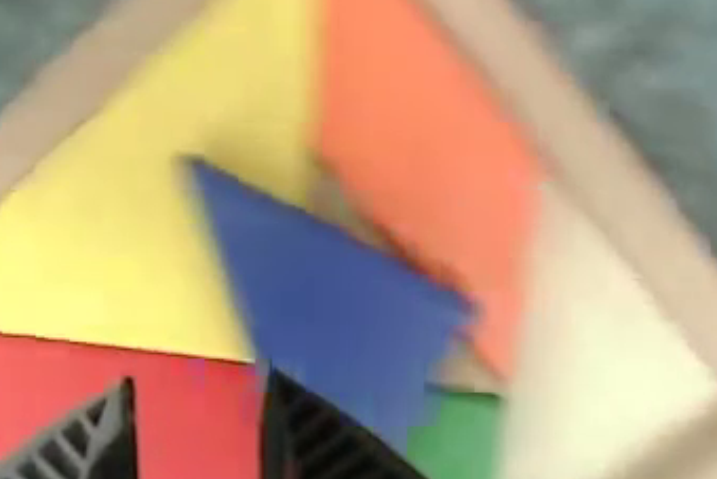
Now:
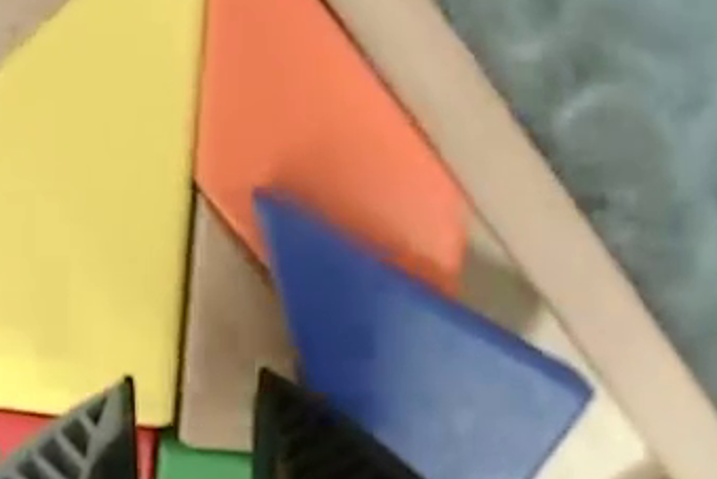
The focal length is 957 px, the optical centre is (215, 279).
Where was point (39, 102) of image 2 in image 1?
[186, 92]
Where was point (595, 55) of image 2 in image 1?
[654, 42]
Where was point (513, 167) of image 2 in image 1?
[585, 134]
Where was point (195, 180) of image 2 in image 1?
[307, 156]
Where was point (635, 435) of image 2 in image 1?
[709, 376]
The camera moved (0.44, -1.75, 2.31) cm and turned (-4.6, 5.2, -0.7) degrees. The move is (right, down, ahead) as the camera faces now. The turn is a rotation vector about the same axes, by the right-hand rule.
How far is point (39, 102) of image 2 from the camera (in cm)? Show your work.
Match in image 1: (186, 92)
Lens distortion: small
With the camera's turn undone = (186, 92) rotated by (4.6, -5.2, 0.7) degrees = (100, 8)
Shift in y = 8 - 102 = -94 px
Pixels from centre = 8 - 279 = -271 px
Depth = (focal length * move down - pixels from centre * move ahead) / shift = (957 * (-1.75) - (-271) * 2.31) / (-94) = (-1674.75 - (-626.01)) / (-94) = -1048.74 / (-94) = 11.2 cm
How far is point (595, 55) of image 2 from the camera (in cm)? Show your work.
Match in image 1: (654, 42)
Lens distortion: small
With the camera's turn undone = (654, 42) rotated by (4.6, -5.2, 0.7) degrees = (565, -26)
Shift in y = -26 - 55 = -81 px
Pixels from centre = -26 - 279 = -305 px
Depth = (focal length * move down - pixels from centre * move ahead) / shift = (957 * (-1.75) - (-305) * 2.31) / (-81) = (-1674.75 - (-704.55)) / (-81) = -970.2 / (-81) = 12.0 cm
